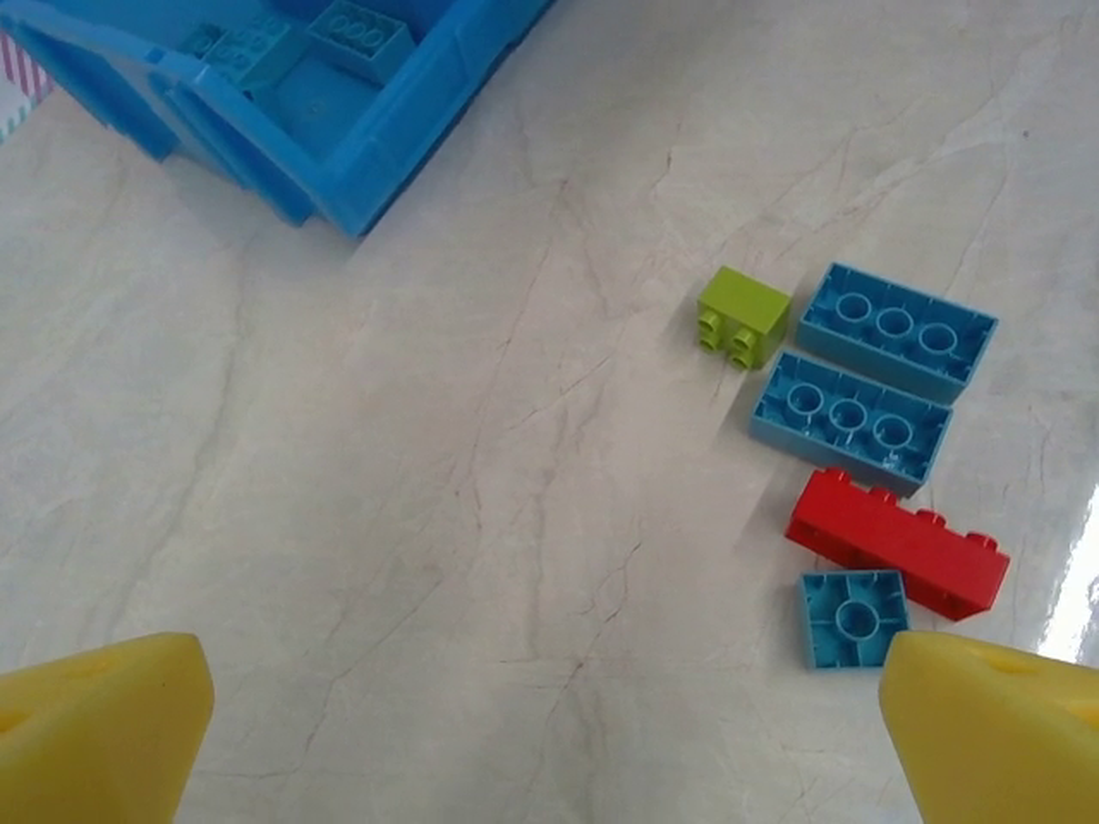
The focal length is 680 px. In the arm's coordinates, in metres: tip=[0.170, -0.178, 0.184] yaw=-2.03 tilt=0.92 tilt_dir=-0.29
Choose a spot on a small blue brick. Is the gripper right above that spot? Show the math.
Small blue brick: pixel (852, 615)
Spot straight below the gripper: (650, 711)
Gap right in the image ≈ 0.071 m
Gap up in the image ≈ 0.027 m
Image right, in the arm's axes = (cos(yaw), sin(yaw)) = (cos(-2.03), sin(-2.03)) = (-0.443, -0.896)
Image up, in the arm's axes = (-sin(yaw), cos(yaw)) = (0.896, -0.443)
Move = gap right × image right + gap up × image up = 0.071 × (-0.443, -0.896) + 0.027 × (0.896, -0.443) = (-0.007, -0.076) m
Goal = tip + move = (0.170, -0.178) + (-0.007, -0.076) = (0.163, -0.254) m
Distance to move = √((-0.007)² + (-0.076)²) = 0.076 m
Lined up (within 0.02 m)? 0.076 ≥ 0.02, so no
